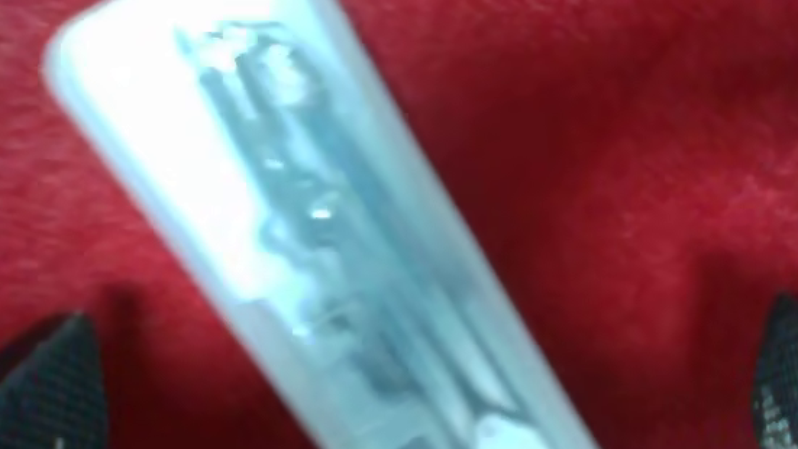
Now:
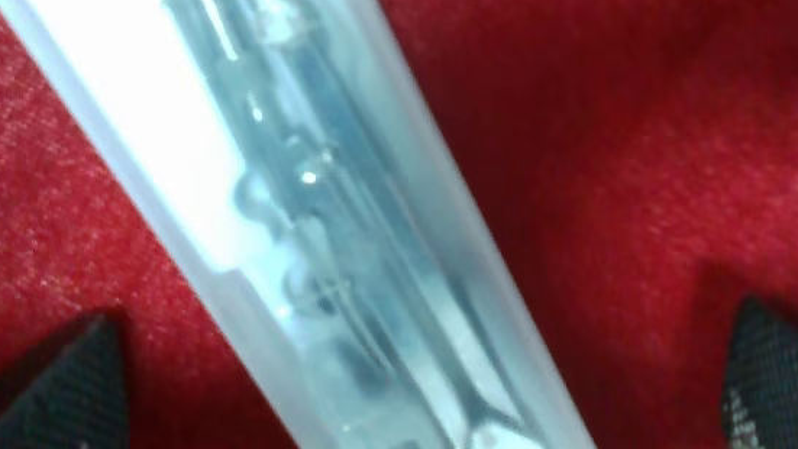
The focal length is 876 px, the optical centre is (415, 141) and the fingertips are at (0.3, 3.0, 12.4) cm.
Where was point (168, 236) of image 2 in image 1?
[196, 266]
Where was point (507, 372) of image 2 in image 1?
[504, 372]
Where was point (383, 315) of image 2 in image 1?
[391, 328]
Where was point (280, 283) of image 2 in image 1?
[300, 307]
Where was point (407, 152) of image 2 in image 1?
[403, 185]
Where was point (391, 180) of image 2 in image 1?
[392, 209]
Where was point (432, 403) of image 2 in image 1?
[438, 402]
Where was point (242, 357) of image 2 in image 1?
[269, 372]
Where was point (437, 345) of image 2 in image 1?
[440, 351]
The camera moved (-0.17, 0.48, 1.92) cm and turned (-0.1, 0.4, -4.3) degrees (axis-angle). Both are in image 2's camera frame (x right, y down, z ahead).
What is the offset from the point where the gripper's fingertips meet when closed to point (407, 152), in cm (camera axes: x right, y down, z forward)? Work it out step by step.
Match in image 1: (403, 185)
Lens distortion: small
Without the rotation = (403, 185) rotated by (0.1, -0.4, 4.3) degrees = (394, 182)
Disparity in y = 182 - 152 = 30 px
Pixels from centre = 182 - 141 = 41 px
Depth = (focal length · move down - pixels from centre · move ahead) / disparity = (876 · 0.48 - 41 · 1.92) / 30 = (420.48 - 78.72) / 30 = 341.76 / 30 = 11.4 cm
Right of the camera = (x - centre x) · depth / focal length = (407 - 415) · 11.4 / 876 = -0.1 cm
Down from the camera = (y - centre y) · depth / focal length = (152 - 141) · 11.4 / 876 = 0.1 cm
From the fingertips = (right, down, depth) - fingertips = (-0.1, 0.1, 11.4) - (0.3, 3.0, 12.4) = (-0.4, -2.9, -1.0) cm
Would the fingertips close on that exact spot? no
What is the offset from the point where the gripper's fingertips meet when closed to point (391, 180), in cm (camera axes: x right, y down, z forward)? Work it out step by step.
Match in image 1: (392, 209)
Lens distortion: small
Without the rotation = (392, 209) rotated by (0.1, -0.4, 4.3) degrees = (381, 205)
Disparity in y = 205 - 180 = 25 px
Pixels from centre = 205 - 141 = 64 px
Depth = (focal length · move down - pixels from centre · move ahead) / disparity = (876 · 0.48 - 64 · 1.92) / 25 = (420.48 - 122.88) / 25 = 297.6 / 25 = 11.9 cm
Right of the camera = (x - centre x) · depth / focal length = (391 - 415) · 11.9 / 876 = -0.3 cm
Down from the camera = (y - centre y) · depth / focal length = (180 - 141) · 11.9 / 876 = 0.5 cm
From the fingertips = (right, down, depth) - fingertips = (-0.3, 0.5, 11.9) - (0.3, 3.0, 12.4) = (-0.6, -2.5, -0.5) cm
Would the fingertips close on that exact spot? no
